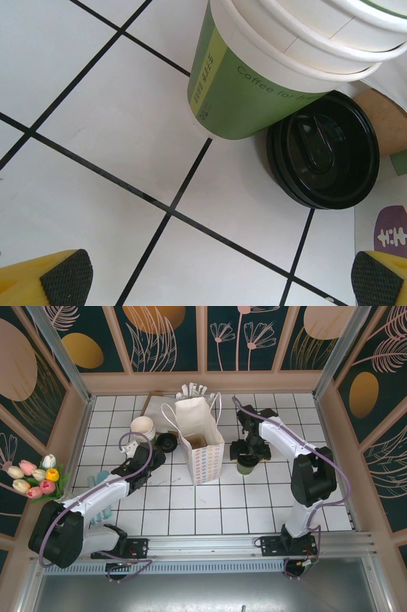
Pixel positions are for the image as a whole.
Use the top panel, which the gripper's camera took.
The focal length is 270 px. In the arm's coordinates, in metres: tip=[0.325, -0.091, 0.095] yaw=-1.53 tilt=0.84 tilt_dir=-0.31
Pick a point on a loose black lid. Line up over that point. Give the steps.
Loose black lid: at (324, 147)
Going straight down, the gripper lands at: (171, 257)
Gap right in the image ≈ 0.111 m
Gap up in the image ≈ 0.082 m
Image right, in the arm's axes = (cos(yaw), sin(yaw)) = (cos(-1.53), sin(-1.53)) = (0.041, -0.999)
Image up, in the arm's axes = (-sin(yaw), cos(yaw)) = (0.999, 0.041)
Move = gap right * image right + gap up * image up = 0.111 * (0.041, -0.999) + 0.082 * (0.999, 0.041) = (0.086, -0.108) m
New position = tip + move = (0.325, -0.091) + (0.086, -0.108) = (0.411, -0.199) m
Distance to move = sqrt(0.086^2 + (-0.108)^2) = 0.138 m
Lined up already (within 0.02 m)? 0.138 >= 0.02, so no
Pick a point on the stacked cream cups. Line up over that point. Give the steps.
Stacked cream cups: at (294, 53)
Going straight down, the gripper lands at: (171, 257)
Gap right in the image ≈ 0.018 m
Gap up in the image ≈ 0.072 m
Image right, in the arm's axes = (cos(yaw), sin(yaw)) = (cos(-1.53), sin(-1.53)) = (0.041, -0.999)
Image up, in the arm's axes = (-sin(yaw), cos(yaw)) = (0.999, 0.041)
Move = gap right * image right + gap up * image up = 0.018 * (0.041, -0.999) + 0.072 * (0.999, 0.041) = (0.073, -0.015) m
New position = tip + move = (0.325, -0.091) + (0.073, -0.015) = (0.398, -0.106) m
Distance to move = sqrt(0.073^2 + (-0.015)^2) = 0.075 m
Lined up already (within 0.02 m)? 0.075 >= 0.02, so no
